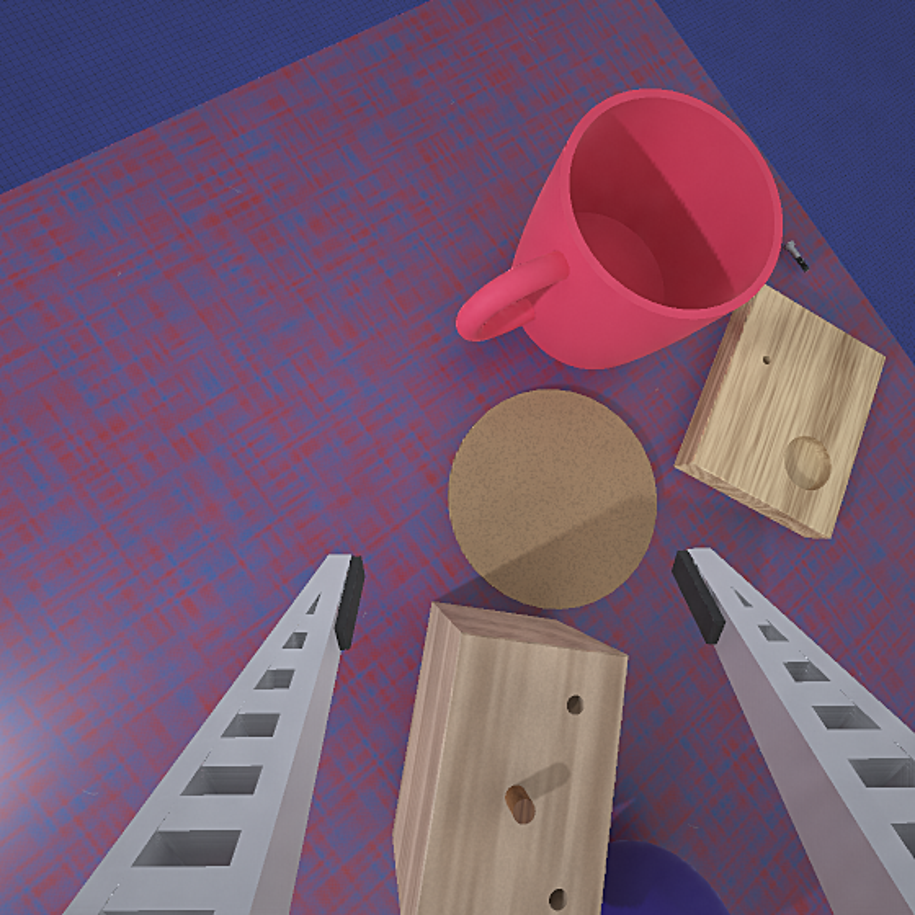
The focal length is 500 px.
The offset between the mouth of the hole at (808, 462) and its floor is 0.6 centimetres.
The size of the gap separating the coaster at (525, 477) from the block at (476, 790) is 0.4 centimetres.
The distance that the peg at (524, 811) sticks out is 0.7 centimetres.
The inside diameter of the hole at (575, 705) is 0.6 centimetres.
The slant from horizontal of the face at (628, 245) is 0 deg.
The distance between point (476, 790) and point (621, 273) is 20.9 centimetres.
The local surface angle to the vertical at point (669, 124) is 0 deg.
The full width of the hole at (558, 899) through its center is 0.5 centimetres.
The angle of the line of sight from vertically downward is 13 deg.
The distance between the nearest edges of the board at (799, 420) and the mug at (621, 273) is 3.1 centimetres.
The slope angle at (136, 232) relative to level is 0 deg.
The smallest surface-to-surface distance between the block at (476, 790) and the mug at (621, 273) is 9.8 centimetres.
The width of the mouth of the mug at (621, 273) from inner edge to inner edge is 7.6 centimetres.
